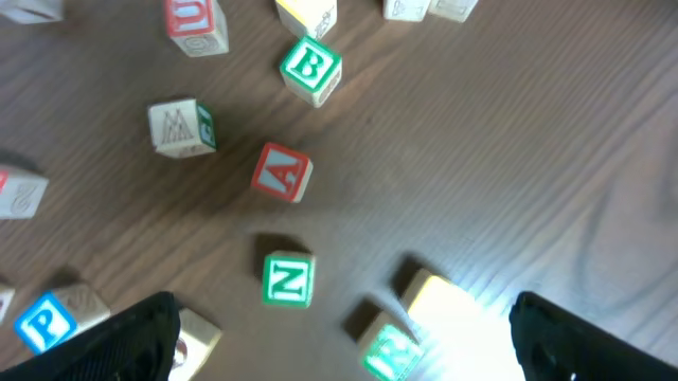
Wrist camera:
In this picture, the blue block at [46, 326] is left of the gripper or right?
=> left
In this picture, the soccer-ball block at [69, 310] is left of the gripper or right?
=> left
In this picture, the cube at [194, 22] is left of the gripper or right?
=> left
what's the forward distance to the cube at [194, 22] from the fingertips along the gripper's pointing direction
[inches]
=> 6.9 inches
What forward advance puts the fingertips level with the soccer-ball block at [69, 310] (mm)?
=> 85 millimeters
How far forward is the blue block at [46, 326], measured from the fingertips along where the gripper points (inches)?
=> 3.1 inches
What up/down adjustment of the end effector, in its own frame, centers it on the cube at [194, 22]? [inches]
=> up by 2.9 inches
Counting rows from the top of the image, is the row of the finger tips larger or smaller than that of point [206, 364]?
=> smaller
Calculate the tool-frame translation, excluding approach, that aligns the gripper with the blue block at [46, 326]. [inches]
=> left by 7.1 inches / down by 3.7 inches
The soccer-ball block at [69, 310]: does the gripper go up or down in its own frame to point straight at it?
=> down
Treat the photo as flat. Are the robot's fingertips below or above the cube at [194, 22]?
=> below
